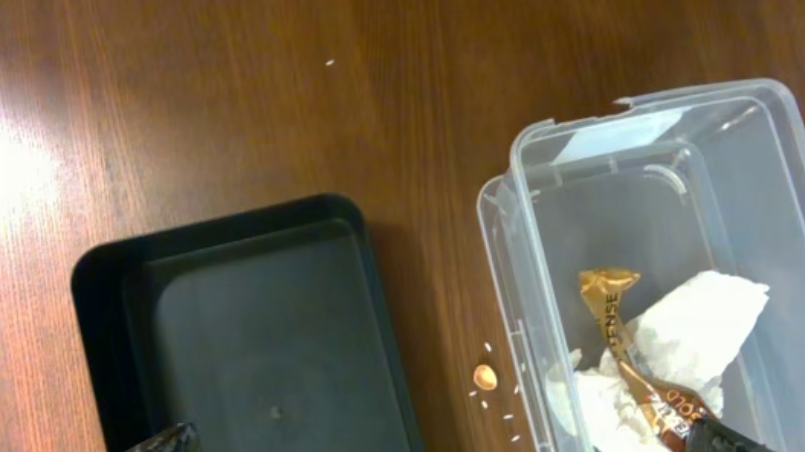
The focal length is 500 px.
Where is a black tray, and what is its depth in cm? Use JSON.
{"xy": [236, 322], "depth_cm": 35.2}
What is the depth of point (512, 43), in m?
0.403
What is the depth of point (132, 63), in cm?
36.3
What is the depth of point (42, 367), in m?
0.335
